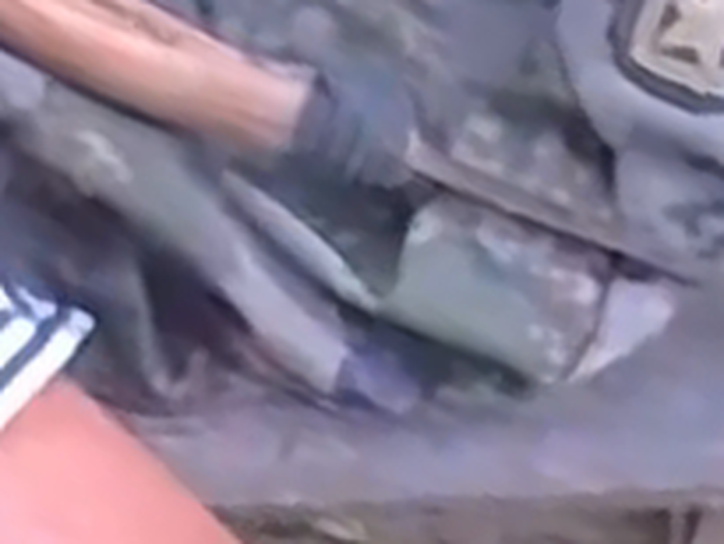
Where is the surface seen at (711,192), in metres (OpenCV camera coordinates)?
(0.088, -0.020, 0.542)

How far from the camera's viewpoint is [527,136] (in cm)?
55.7

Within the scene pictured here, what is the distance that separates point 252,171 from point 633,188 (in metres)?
0.098

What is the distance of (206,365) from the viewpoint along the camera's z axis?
566mm

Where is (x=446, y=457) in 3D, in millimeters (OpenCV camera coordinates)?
(22, 48, 556)

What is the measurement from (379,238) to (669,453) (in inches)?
3.67

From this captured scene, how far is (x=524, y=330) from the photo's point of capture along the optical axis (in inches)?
21.33

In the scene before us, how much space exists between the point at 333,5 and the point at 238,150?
50 millimetres

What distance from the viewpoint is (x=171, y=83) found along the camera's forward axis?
21.66 inches

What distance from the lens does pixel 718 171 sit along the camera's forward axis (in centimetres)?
54.0

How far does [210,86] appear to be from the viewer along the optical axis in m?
0.550

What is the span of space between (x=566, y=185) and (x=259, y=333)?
87mm

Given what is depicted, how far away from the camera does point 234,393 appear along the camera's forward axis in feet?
1.853

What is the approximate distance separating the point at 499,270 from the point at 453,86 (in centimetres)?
5.6

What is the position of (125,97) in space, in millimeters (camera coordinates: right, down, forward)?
(-59, -44, 556)

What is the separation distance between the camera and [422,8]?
0.579 meters

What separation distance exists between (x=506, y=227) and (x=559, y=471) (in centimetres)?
6.4

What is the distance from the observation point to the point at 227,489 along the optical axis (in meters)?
0.569
